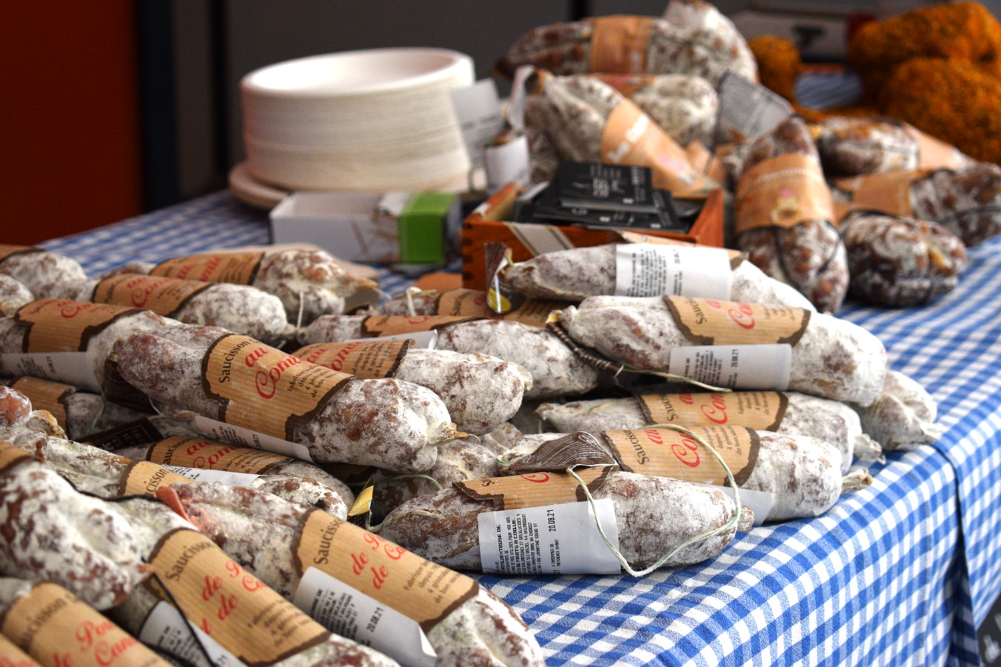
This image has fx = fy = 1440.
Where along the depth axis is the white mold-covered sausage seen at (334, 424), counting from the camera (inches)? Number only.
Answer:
27.3
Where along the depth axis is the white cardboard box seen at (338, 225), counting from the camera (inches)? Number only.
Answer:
43.2
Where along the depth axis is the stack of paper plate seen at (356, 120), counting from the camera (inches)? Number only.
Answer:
45.6
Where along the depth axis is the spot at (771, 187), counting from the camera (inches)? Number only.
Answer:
40.5
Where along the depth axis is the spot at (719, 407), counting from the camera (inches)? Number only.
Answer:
30.3
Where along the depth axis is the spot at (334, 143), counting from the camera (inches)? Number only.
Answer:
45.9
